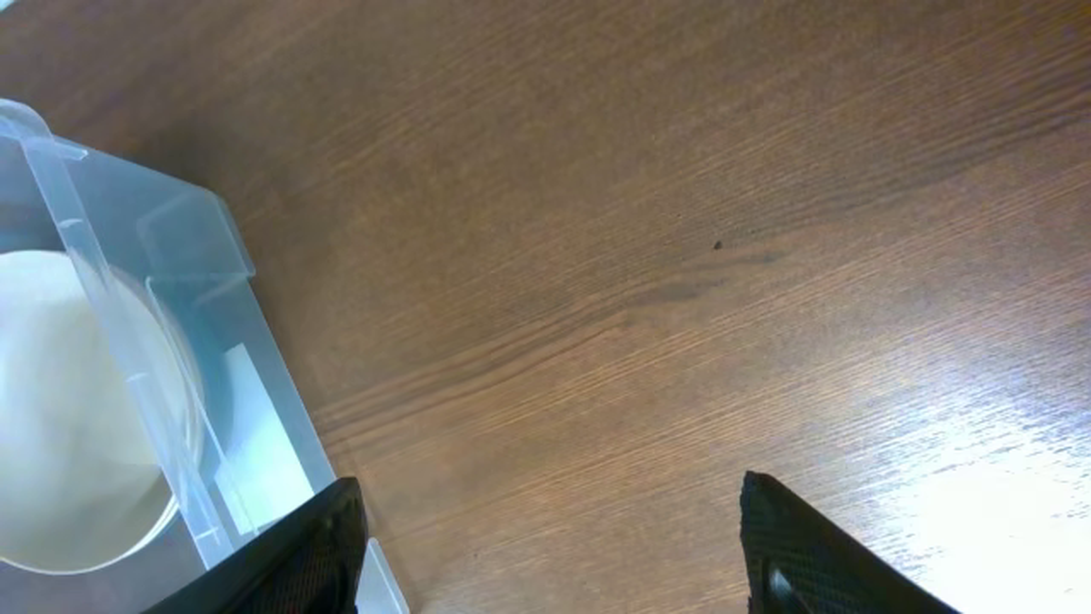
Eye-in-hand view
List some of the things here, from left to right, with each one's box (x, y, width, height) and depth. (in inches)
- clear plastic bin: [0, 99, 407, 515]; 15.4 in
- white bowl: [0, 251, 203, 324]; 15.3 in

